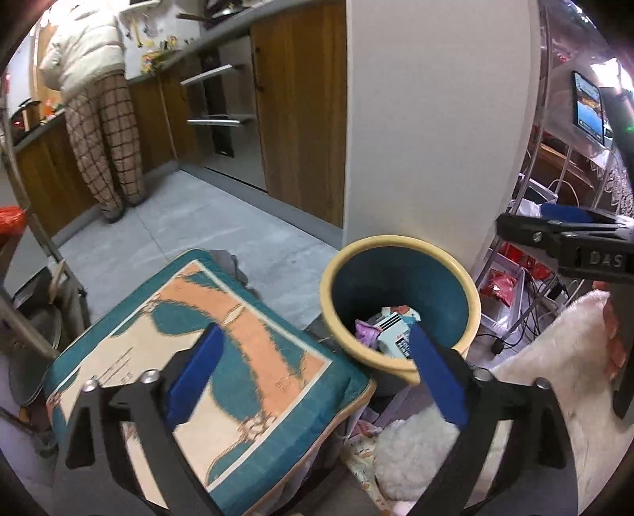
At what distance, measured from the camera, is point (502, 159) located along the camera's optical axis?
0.22 metres

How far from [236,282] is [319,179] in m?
0.39

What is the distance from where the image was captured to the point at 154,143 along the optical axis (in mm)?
1228

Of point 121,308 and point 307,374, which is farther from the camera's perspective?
point 121,308

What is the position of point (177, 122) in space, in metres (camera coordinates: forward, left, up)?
(1.143, 0.834, 0.834)

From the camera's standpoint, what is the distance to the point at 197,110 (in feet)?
2.98

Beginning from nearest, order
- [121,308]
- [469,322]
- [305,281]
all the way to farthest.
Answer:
1. [469,322]
2. [121,308]
3. [305,281]

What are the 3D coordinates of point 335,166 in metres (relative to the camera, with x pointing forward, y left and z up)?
(0.579, -0.051, 0.234)

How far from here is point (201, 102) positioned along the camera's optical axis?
0.84 metres

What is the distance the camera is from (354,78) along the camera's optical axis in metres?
0.30

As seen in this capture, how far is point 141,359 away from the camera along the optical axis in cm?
28.6

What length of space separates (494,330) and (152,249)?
122.4cm

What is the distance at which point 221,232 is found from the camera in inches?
35.03

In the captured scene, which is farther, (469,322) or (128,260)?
(128,260)

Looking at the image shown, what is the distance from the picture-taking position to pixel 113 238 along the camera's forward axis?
961 millimetres

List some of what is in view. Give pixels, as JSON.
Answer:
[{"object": "white fluffy rug", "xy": [555, 377]}, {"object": "box", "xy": [392, 337]}]

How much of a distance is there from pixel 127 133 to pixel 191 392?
55.98 inches

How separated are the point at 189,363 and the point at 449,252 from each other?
39.7cm
